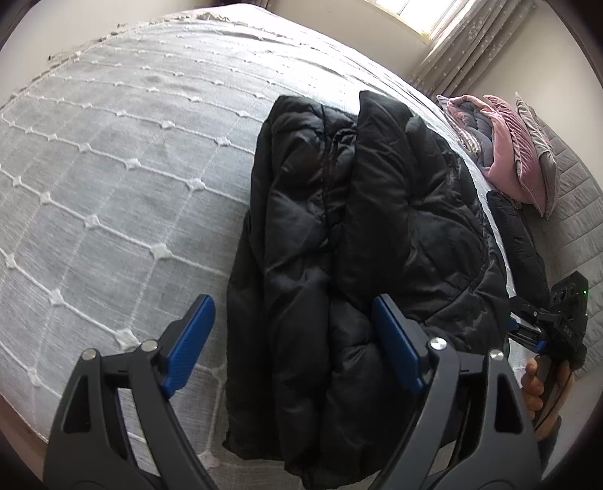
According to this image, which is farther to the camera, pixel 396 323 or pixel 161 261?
pixel 161 261

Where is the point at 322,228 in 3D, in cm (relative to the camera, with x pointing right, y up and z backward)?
(1.6, 0.8, -13.7)

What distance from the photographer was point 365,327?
11.4cm

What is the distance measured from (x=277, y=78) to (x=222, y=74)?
0.103 metres

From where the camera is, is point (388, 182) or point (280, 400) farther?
point (388, 182)

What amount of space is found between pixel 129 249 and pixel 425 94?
2.657 m

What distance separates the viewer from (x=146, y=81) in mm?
226

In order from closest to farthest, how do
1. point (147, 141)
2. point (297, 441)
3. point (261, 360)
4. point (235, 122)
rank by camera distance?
point (297, 441) < point (261, 360) < point (147, 141) < point (235, 122)

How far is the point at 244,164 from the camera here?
22.3 cm

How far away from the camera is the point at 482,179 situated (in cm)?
72.0

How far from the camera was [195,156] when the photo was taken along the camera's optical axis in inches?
7.99

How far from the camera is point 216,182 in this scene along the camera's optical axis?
0.656 feet

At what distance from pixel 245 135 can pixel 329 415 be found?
0.877 ft

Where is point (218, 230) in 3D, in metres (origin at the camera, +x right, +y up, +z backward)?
(-0.062, 0.010, -0.182)

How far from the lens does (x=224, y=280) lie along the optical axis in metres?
0.166

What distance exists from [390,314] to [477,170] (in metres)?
1.027

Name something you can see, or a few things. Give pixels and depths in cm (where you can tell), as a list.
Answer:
- black puffer jacket [358,226]: 13.3 cm
- grey bedspread [113,189]: 15.5 cm
- dark garment [520,241]

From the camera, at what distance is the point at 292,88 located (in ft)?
1.138
